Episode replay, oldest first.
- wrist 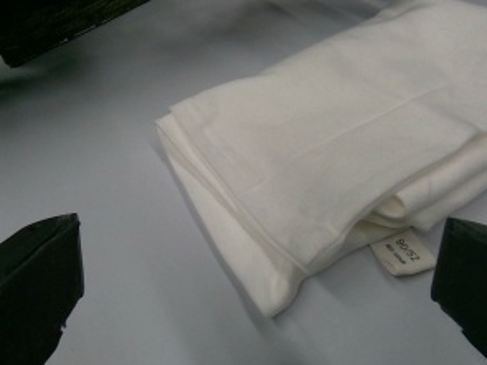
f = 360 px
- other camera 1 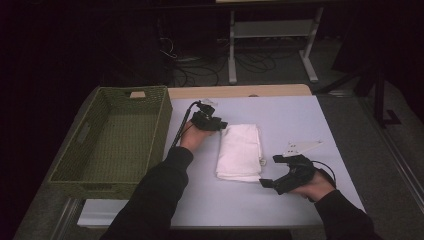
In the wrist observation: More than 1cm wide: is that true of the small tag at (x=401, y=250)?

yes

